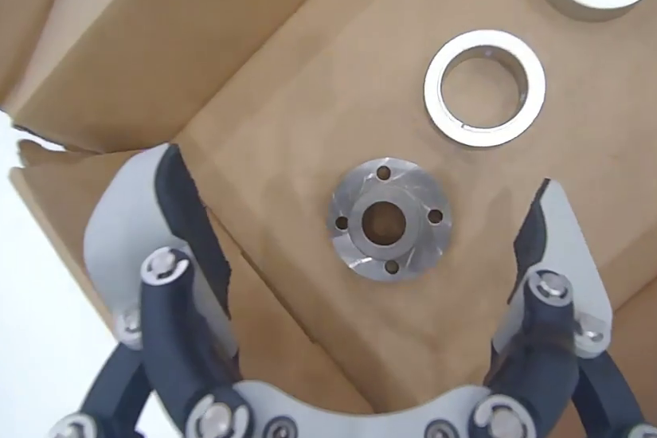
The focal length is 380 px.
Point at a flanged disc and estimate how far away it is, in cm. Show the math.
Location: (387, 226)
Opposite edges: (360, 164), (416, 275)
Apparent span = √((416 − 360)² + (275 − 164)²) = 124 px
Real span ≈ 5.5 cm
Distance = focal length × real span ÷ apparent span = 380 × 5.5 ÷ 124 = 16.9 cm
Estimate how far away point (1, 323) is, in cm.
22.9
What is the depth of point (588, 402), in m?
0.074
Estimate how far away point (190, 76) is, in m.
0.186
